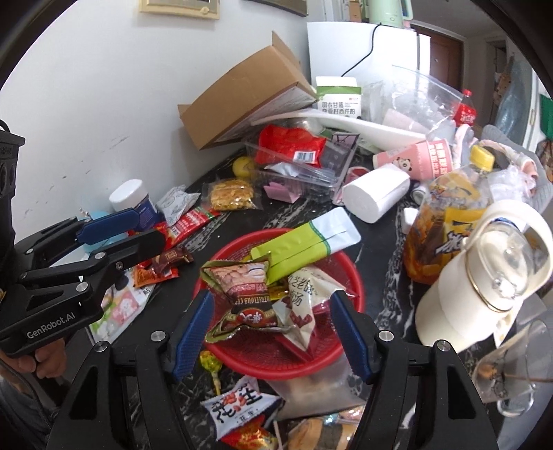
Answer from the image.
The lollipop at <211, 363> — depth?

~19.3 centimetres

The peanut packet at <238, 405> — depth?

~15.1 centimetres

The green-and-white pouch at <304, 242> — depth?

~24.4 centimetres

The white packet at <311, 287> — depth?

~19.7 centimetres

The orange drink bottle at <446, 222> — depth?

~16.9 centimetres

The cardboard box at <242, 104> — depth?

~30.7 centimetres

